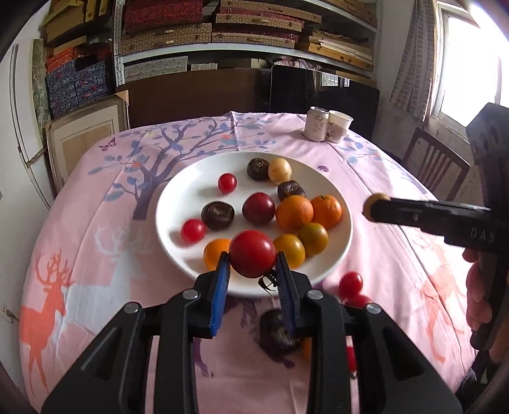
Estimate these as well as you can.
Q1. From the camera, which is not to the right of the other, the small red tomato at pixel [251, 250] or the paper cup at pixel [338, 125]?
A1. the small red tomato

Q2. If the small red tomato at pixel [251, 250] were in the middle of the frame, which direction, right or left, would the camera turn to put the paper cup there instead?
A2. right

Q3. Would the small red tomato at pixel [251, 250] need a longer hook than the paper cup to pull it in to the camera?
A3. no

